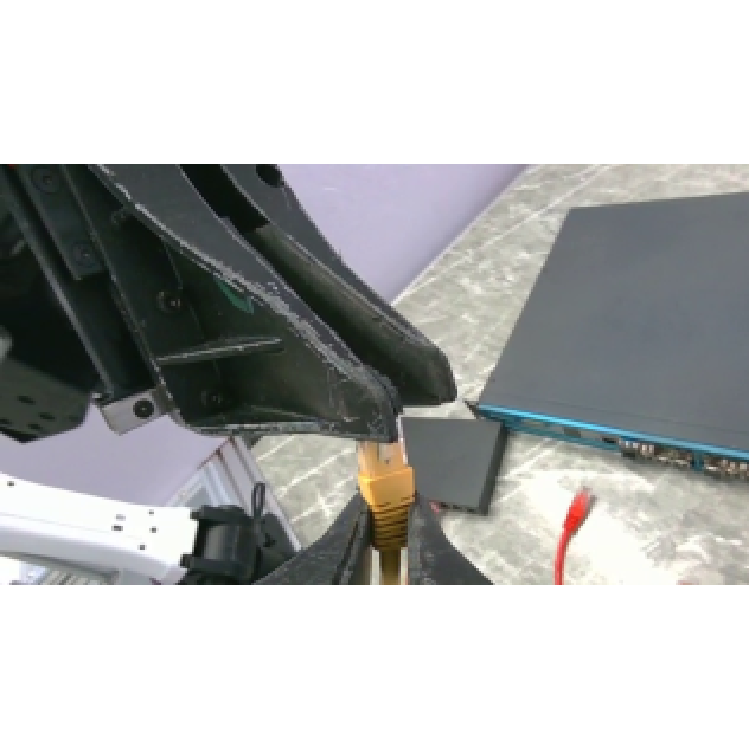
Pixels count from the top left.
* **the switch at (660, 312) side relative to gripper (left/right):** right
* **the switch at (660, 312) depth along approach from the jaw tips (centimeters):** 31.7
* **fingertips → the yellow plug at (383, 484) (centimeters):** 2.1
